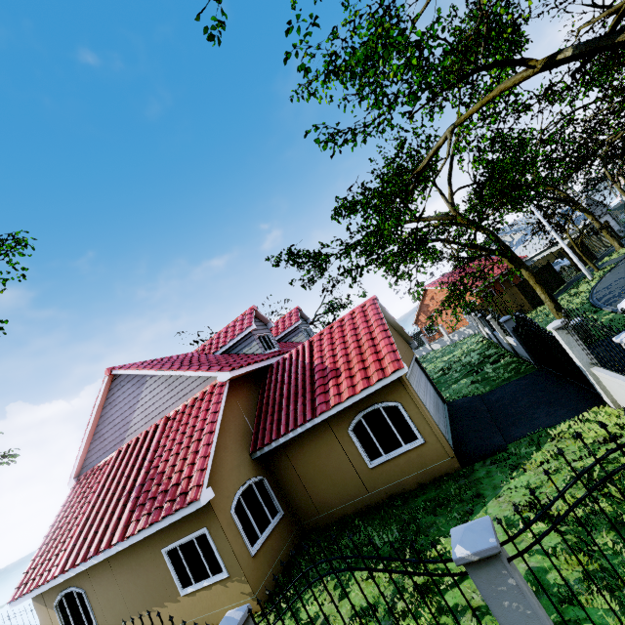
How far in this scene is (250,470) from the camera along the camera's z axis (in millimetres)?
10719

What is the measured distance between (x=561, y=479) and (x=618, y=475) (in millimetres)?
994

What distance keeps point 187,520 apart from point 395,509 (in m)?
6.09

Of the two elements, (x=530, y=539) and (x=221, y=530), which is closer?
(x=530, y=539)

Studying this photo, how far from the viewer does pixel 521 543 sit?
5.63 metres

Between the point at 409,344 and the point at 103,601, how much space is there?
15194 mm

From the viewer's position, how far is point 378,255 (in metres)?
14.0

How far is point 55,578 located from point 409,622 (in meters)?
12.1

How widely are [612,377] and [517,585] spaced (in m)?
6.51

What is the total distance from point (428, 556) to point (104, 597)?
10999 millimetres

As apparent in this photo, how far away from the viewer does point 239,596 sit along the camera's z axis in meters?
8.50

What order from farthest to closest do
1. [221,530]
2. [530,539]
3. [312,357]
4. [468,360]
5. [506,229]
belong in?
[506,229] > [468,360] > [312,357] > [221,530] > [530,539]

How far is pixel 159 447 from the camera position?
11.6 meters

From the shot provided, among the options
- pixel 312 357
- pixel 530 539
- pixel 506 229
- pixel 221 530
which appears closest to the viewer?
pixel 530 539

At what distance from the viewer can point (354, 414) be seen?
10258mm

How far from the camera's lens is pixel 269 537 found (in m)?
9.76

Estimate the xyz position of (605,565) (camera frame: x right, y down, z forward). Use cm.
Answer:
(414, 358, 441)

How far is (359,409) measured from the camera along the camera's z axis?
10188 mm

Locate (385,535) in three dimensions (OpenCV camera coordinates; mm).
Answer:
(1892, 5802, 8125)

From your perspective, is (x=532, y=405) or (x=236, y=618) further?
(x=532, y=405)

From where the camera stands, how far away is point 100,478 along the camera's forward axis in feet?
43.9

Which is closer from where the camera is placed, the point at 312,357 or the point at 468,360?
the point at 312,357

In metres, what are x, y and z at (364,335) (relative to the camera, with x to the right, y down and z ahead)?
(1.90, 0.83, 11.36)
